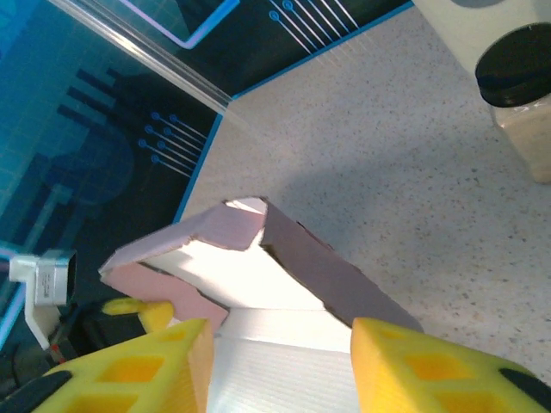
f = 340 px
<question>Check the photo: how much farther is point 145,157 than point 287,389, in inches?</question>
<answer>20 inches behind.</answer>
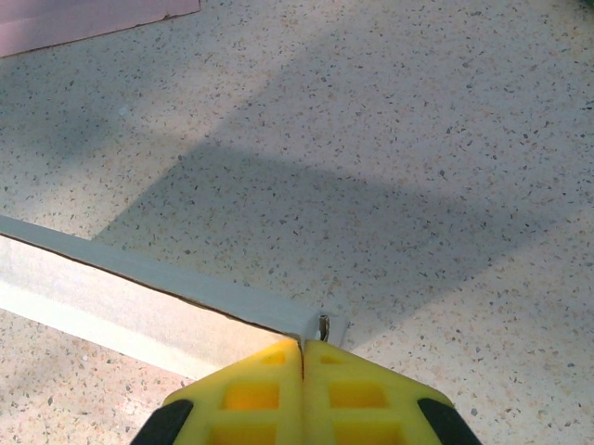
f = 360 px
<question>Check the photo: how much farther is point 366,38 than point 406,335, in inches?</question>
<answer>2 inches behind.</answer>
